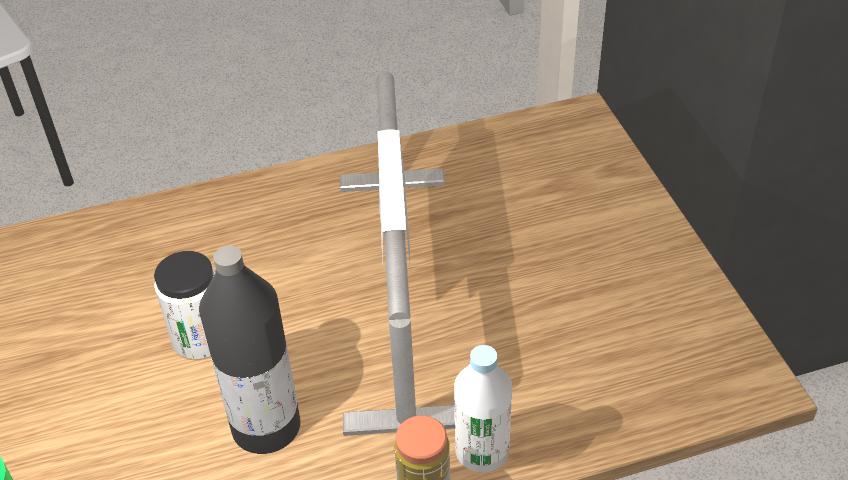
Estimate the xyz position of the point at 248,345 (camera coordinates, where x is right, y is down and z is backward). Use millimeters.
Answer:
(-194, 116, -1219)

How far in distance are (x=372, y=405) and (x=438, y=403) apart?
0.085 m

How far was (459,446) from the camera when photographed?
133.0 cm

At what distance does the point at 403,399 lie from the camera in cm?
134.0

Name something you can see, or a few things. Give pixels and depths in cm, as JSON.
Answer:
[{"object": "bottle", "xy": [249, 355], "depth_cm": 123.1}]

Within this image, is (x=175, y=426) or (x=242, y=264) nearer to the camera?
(x=242, y=264)

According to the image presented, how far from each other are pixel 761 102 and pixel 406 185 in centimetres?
63.0

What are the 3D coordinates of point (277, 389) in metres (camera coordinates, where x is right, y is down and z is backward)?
(-0.172, 0.175, -1.296)

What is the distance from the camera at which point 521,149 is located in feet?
5.755

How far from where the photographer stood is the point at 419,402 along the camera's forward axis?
1417 mm

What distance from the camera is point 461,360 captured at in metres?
1.462

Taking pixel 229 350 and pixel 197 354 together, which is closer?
pixel 229 350

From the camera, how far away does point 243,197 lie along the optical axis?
1695 mm

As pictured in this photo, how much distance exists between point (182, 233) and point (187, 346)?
24.9 cm

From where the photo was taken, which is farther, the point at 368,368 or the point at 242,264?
the point at 368,368

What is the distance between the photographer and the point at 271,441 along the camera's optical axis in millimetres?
1353

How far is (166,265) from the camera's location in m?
1.410

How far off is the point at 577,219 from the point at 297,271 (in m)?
0.420
